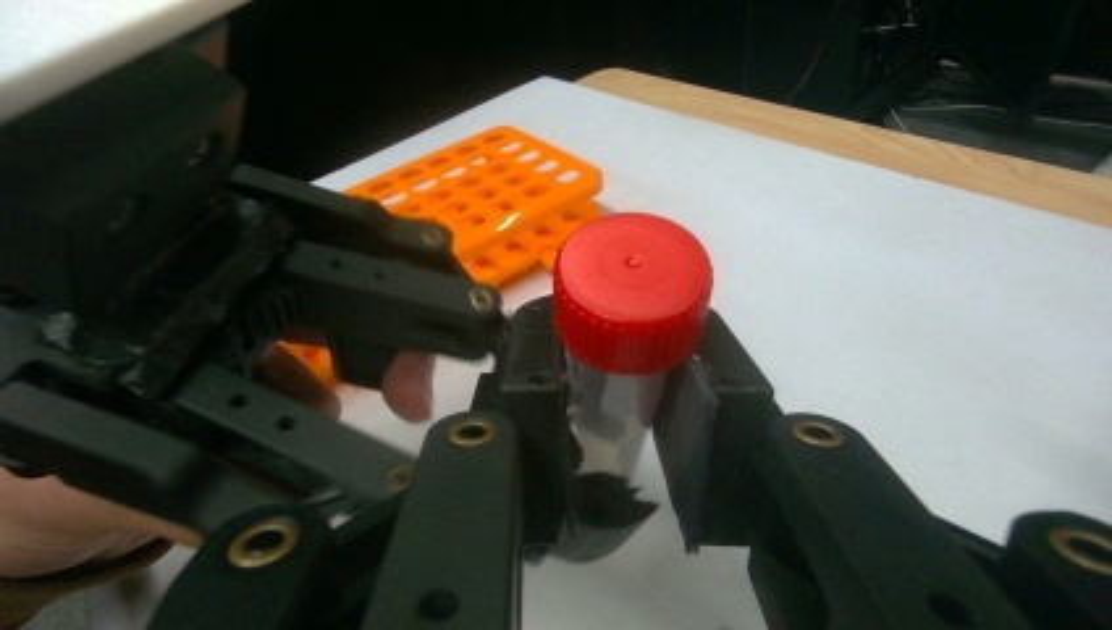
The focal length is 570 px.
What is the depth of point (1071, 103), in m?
1.579
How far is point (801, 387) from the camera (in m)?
0.267
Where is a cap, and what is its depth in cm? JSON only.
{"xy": [630, 300], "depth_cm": 6.8}
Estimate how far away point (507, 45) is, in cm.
121.4
